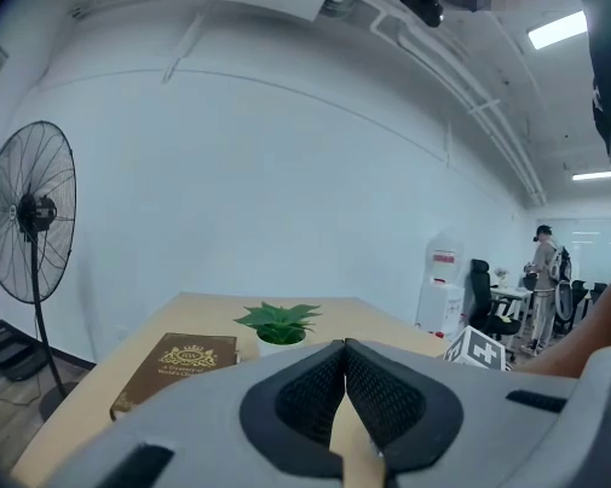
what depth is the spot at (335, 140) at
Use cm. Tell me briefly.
Looks like 117.6 cm.
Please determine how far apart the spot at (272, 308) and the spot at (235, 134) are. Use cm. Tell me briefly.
About 106.1 cm.
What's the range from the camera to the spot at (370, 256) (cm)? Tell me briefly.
Around 125.5 cm.
